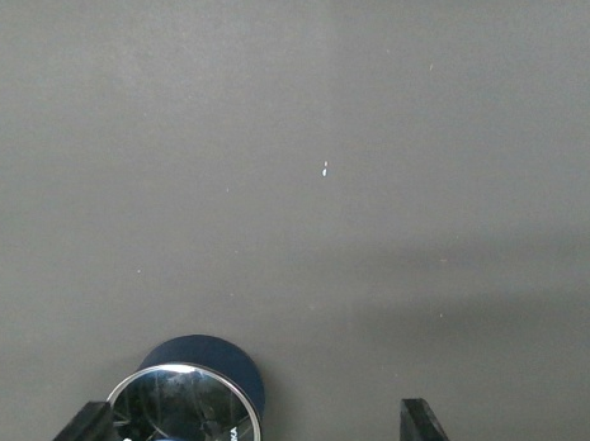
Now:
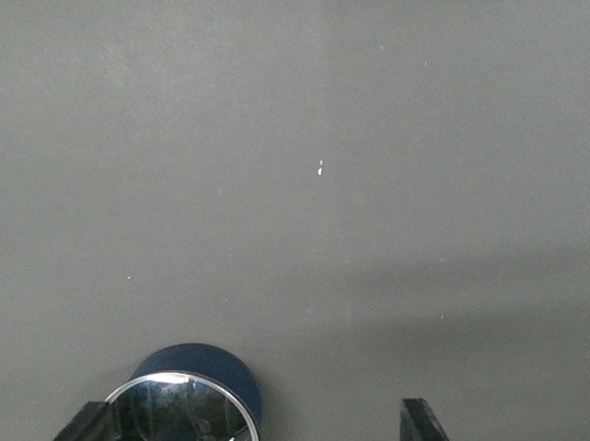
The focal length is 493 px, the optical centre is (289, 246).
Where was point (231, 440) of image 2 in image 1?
[233, 429]
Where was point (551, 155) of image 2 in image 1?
[554, 159]
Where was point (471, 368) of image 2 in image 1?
[469, 365]
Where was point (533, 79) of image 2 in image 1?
[538, 84]
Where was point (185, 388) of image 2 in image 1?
[191, 379]
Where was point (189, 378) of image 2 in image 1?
[194, 369]
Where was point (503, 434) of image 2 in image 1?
[498, 429]
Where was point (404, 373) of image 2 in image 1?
[403, 368]
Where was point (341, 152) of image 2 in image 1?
[346, 154]
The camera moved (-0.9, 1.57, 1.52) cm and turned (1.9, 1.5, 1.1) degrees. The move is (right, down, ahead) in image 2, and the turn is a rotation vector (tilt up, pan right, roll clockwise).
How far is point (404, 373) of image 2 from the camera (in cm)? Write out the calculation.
In image 1: (403, 368)
Lens distortion: small
With the camera's turn undone = (403, 368) rotated by (-1.9, -1.5, -1.1) degrees = (393, 383)
Shift in x = 393 - 404 = -11 px
Pixels from centre = 393 - 289 = 104 px
Depth = (focal length * move right - pixels from centre * move ahead) / shift = (493 * (-0.9) - 104 * 1.52) / (-11) = (-443.7 - 158.08) / (-11) = -601.78 / (-11) = 54.7 cm
